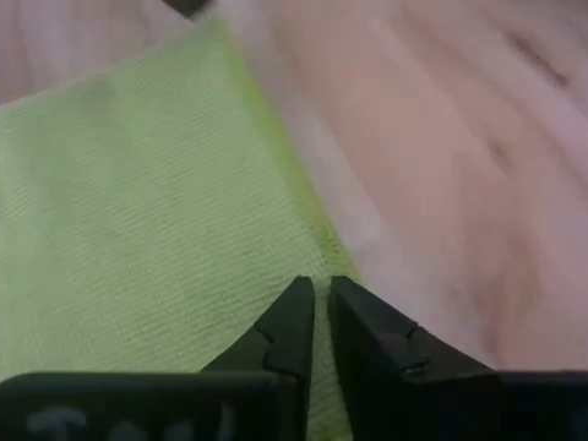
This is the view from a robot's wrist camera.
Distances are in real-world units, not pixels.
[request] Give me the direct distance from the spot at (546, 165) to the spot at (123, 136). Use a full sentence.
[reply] distance from the spot at (546, 165) to the spot at (123, 136) is roughly 13.9 cm
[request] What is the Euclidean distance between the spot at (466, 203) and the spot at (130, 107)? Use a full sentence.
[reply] The Euclidean distance from the spot at (466, 203) to the spot at (130, 107) measures 11.9 cm.
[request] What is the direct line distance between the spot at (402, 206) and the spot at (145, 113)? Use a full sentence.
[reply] Taking depth into account, the spot at (402, 206) and the spot at (145, 113) are 9.5 cm apart.
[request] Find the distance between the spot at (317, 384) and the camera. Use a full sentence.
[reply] The photo places the spot at (317, 384) at a depth of 10.2 cm.
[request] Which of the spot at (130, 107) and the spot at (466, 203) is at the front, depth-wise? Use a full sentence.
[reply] Comparing how far the spot at (130, 107) and the spot at (466, 203) are from the camera, the nearer is the spot at (466, 203).
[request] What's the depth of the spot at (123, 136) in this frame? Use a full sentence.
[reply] The camera is separated from the spot at (123, 136) by 13.8 cm.
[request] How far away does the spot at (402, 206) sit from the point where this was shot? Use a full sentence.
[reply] Along the camera's viewing axis, the spot at (402, 206) is 12.1 cm out.
